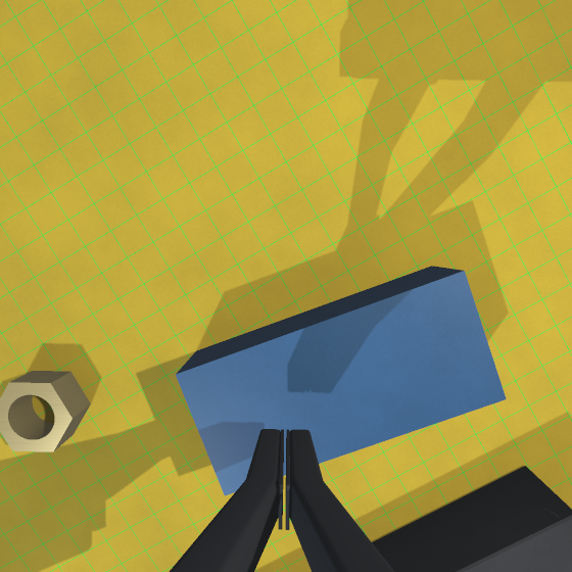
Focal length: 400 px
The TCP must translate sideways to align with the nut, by 12.1cm left.
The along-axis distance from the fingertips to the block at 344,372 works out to 2.1cm.
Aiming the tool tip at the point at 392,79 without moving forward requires 4.8cm right and 14.4cm up.
